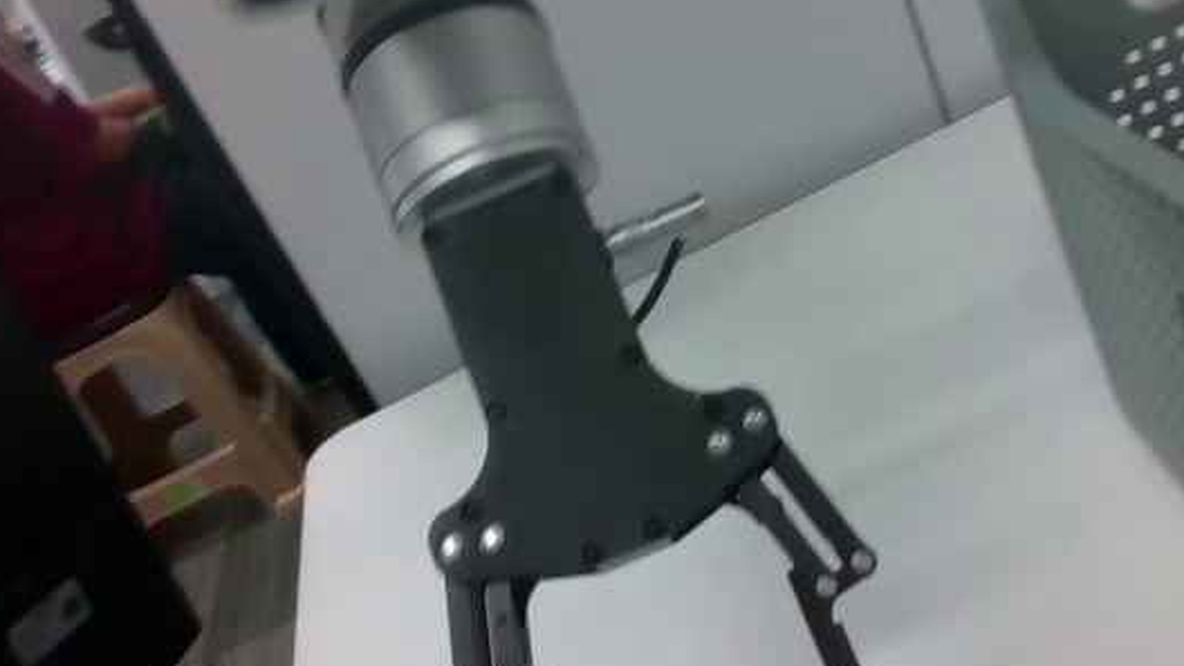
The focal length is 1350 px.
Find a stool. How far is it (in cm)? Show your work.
Pixel: (180, 333)
Edges: (130, 306), (236, 488)
Apparent span = √((236 − 130)² + (488 − 306)²) = 211 px
Actual span ≈ 33.8 cm
Distance = focal length × actual span ÷ apparent span = 1350 × 33.8 ÷ 211 = 216.3 cm
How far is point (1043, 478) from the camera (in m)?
0.50
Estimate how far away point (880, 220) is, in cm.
72.5
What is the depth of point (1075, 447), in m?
0.50
